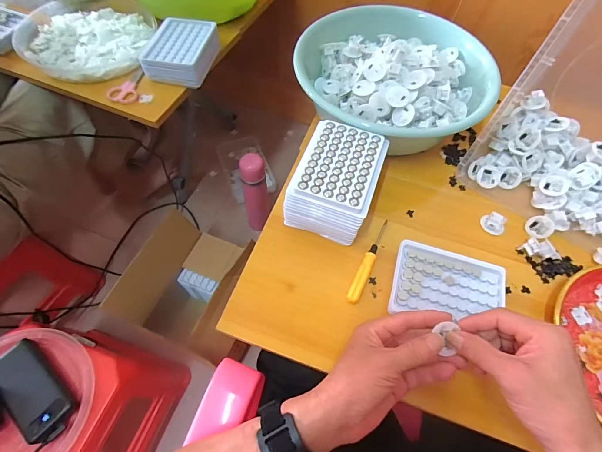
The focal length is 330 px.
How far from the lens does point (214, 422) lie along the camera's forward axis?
343mm

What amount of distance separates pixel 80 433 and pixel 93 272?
16.56 inches

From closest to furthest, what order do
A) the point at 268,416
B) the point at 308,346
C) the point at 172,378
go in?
the point at 268,416 < the point at 308,346 < the point at 172,378

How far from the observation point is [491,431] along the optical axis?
33.6cm

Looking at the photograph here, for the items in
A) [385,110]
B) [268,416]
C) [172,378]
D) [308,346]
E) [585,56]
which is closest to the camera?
[268,416]

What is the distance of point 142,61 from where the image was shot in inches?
20.59

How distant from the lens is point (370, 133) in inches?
16.42

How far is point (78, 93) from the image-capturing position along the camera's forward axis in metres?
0.541

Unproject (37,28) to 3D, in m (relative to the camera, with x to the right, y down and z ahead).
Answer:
(-0.437, -0.328, 0.549)

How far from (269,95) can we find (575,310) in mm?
920

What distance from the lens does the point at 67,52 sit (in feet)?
1.828

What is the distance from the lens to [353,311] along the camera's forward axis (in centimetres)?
40.2

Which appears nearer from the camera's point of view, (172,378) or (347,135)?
(347,135)

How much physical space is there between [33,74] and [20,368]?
470 millimetres

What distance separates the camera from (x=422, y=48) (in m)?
0.494

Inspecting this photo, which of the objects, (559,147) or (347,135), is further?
(559,147)

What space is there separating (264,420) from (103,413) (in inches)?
14.91

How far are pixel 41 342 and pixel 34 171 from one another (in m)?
0.316

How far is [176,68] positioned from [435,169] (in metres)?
0.436

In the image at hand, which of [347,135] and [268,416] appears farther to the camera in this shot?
[347,135]

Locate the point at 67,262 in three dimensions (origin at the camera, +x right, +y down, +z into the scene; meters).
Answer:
(-0.515, 0.081, 0.732)

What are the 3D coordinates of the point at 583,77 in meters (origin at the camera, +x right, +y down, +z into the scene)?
(0.454, -0.238, 0.521)

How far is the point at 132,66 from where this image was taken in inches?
21.80
